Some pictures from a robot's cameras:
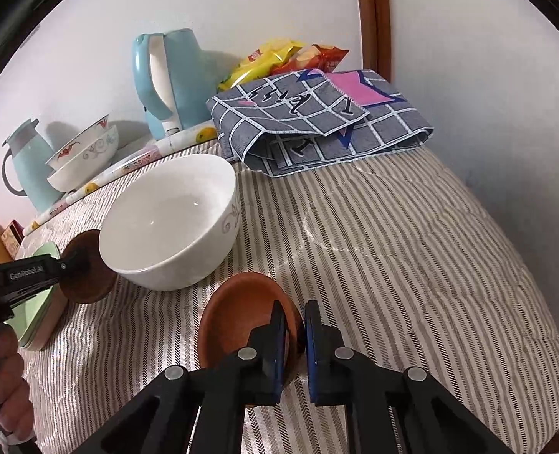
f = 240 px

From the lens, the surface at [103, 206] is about 0.30 m away.
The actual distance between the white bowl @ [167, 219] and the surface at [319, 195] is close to 0.15 m.
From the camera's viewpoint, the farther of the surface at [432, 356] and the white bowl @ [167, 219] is the white bowl @ [167, 219].
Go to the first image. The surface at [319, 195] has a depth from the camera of 0.23 m.
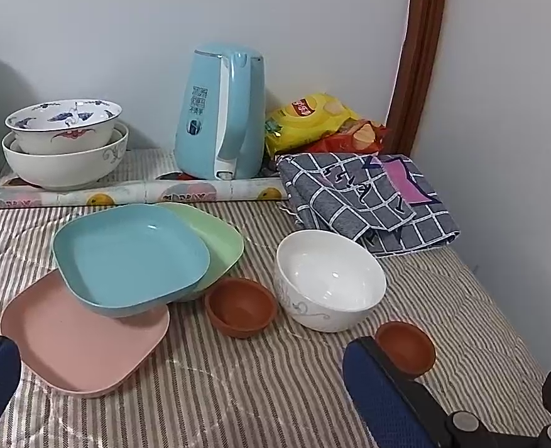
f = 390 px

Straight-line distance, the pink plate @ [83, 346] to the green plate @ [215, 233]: 0.22 m.
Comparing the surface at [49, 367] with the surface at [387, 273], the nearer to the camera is the surface at [49, 367].
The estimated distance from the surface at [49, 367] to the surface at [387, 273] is 0.42 m.
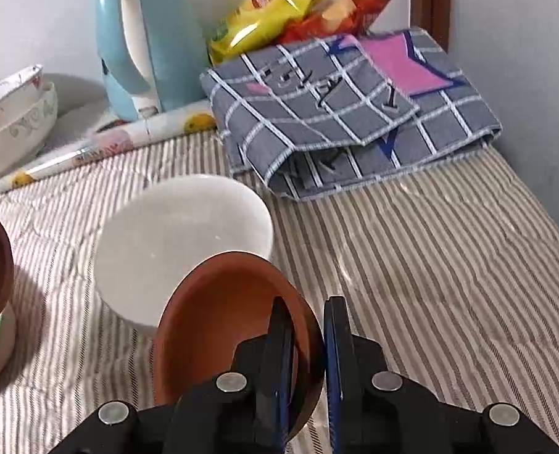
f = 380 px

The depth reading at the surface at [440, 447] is 0.06 m.
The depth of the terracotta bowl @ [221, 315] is 0.14 m.
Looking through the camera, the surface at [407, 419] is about 0.07 m away.
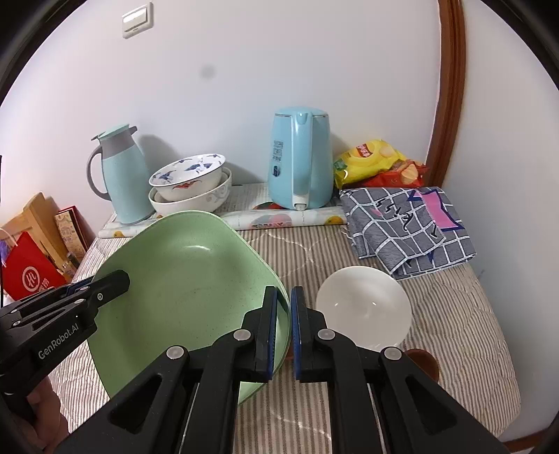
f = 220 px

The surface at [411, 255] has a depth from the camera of 0.30 m.
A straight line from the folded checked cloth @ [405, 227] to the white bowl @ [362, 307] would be 0.18 m long.
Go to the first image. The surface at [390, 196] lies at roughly 0.21 m from the camera.
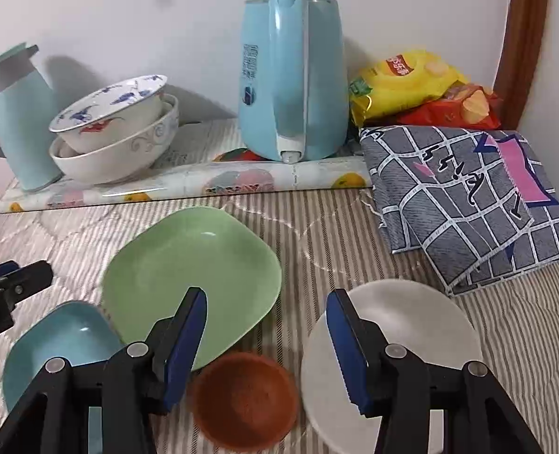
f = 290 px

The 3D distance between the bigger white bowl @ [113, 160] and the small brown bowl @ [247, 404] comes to 0.29 m.
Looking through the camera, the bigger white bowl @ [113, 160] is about 0.29 m away.
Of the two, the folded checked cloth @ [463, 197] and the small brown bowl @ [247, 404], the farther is the folded checked cloth.
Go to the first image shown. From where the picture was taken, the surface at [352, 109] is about 0.27 m away.
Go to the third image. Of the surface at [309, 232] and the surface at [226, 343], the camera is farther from the surface at [309, 232].
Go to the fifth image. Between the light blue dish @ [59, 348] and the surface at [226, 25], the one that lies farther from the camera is the surface at [226, 25].
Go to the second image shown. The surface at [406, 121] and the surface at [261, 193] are 0.45 m apart.
